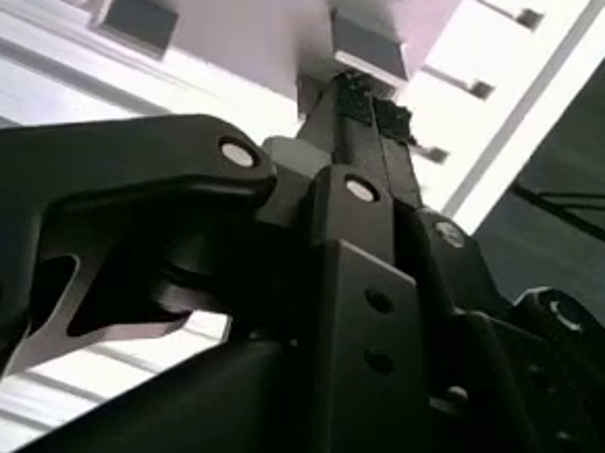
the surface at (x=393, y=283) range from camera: 99 millimetres
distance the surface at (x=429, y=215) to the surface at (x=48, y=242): 61 millimetres
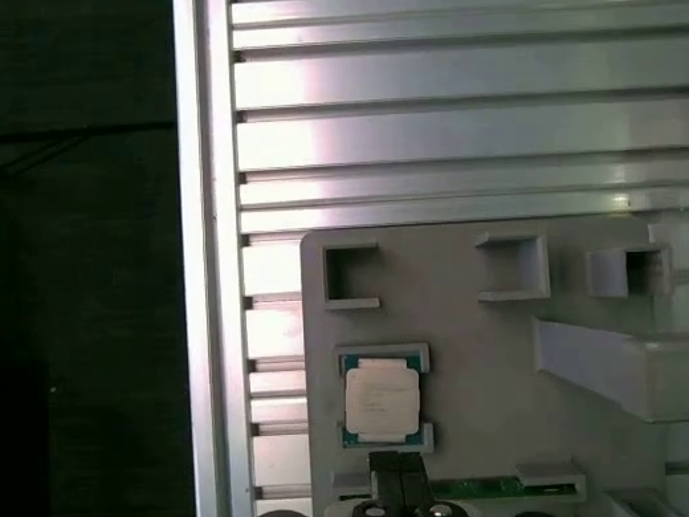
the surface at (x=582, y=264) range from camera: 321 millimetres
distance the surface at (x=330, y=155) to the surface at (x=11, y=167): 1045 millimetres
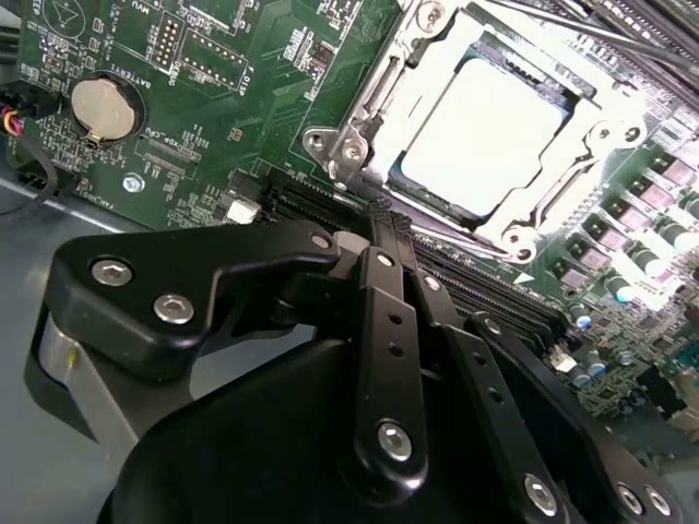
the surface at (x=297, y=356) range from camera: 81 millimetres
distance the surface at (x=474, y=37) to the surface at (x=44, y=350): 132 millimetres
